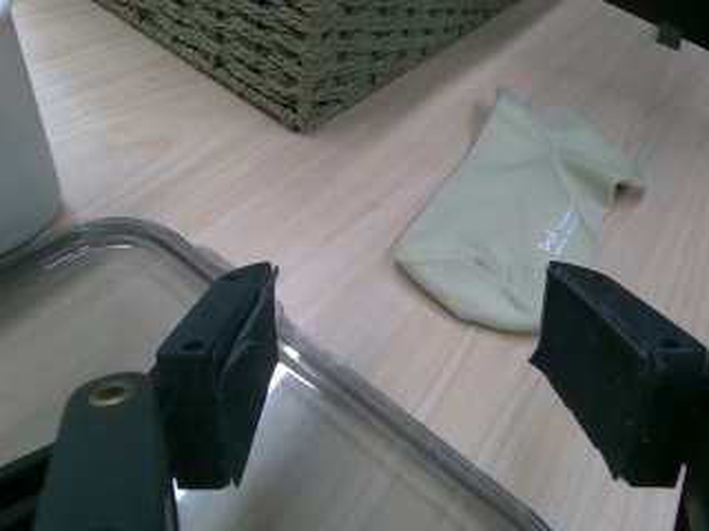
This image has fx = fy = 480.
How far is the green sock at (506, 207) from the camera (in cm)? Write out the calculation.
Physical span ≈ 7.5 cm
Edge pixels: (455, 170), (586, 264)
Apparent span = sqrt((586 - 455)^2 + (264 - 170)^2) = 161 px
Depth = focal length * physical span / apparent span = 480 * 7.5 / 161 = 22.4 cm
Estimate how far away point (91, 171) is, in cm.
19.0
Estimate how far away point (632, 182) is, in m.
0.249
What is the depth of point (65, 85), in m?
0.218
